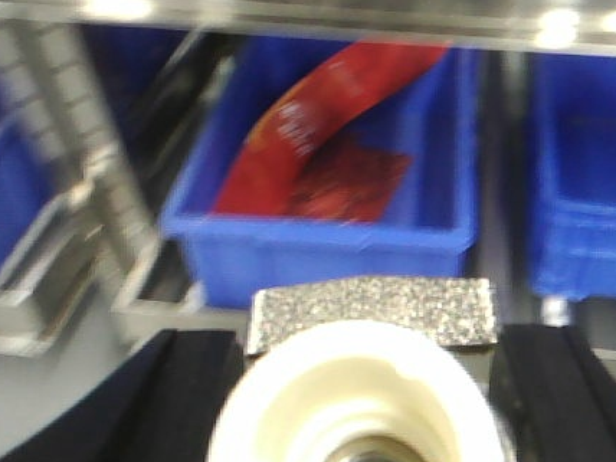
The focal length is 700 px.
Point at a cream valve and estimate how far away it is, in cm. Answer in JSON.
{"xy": [366, 438], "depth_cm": 10.8}
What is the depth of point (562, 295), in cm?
95.1
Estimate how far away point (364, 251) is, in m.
0.813
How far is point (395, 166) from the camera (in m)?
1.048
